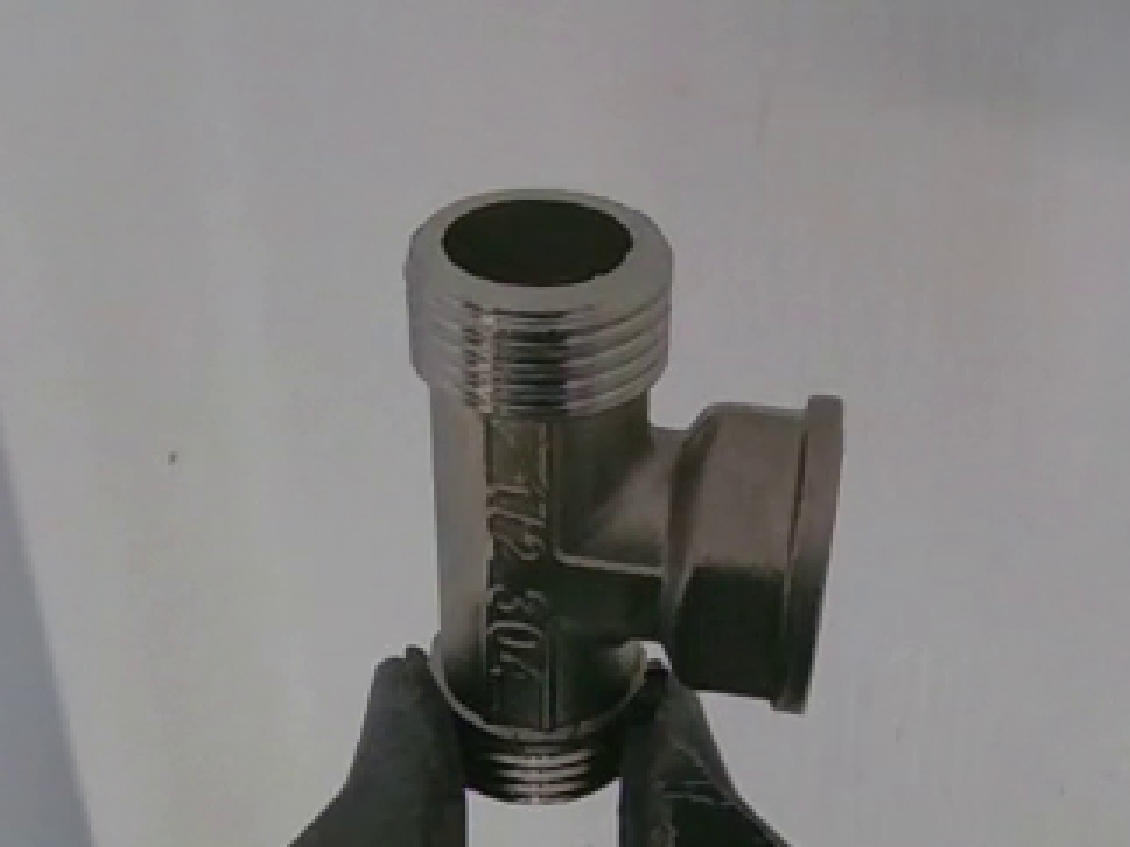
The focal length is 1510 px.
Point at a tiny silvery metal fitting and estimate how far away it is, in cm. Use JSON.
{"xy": [634, 533], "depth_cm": 11.9}
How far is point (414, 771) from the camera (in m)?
0.111
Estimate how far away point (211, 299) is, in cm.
32.2
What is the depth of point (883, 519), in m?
0.200
